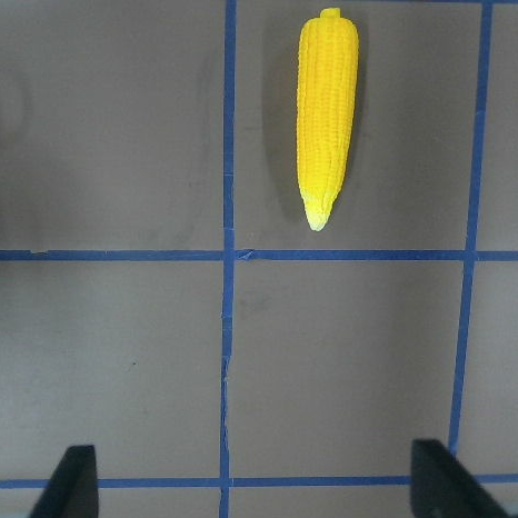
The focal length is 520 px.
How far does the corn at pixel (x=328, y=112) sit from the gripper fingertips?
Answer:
about 35.1 centimeters
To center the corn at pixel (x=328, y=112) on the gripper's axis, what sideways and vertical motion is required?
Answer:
right 8.5 centimeters; up 16.1 centimeters
